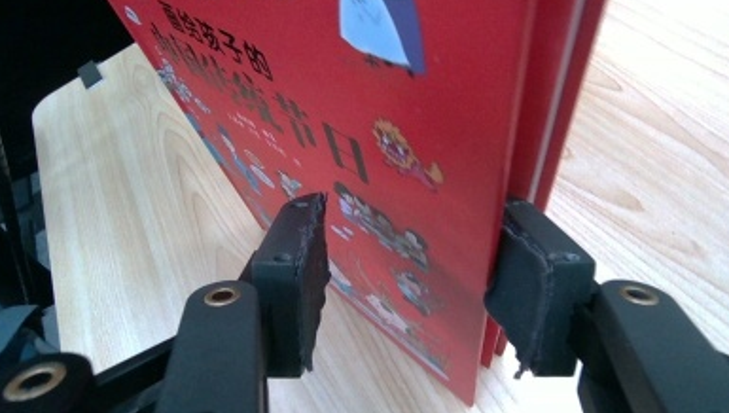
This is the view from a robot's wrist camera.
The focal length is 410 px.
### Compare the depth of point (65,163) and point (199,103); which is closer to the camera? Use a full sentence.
For point (65,163) versus point (199,103), closer to the camera is point (199,103).

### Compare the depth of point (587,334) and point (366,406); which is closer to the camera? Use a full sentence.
For point (587,334) versus point (366,406), closer to the camera is point (587,334).

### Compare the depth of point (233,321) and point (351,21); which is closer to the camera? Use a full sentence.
For point (233,321) versus point (351,21), closer to the camera is point (233,321).

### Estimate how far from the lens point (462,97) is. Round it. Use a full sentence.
Relative to the camera, point (462,97) sits at a depth of 8 cm.

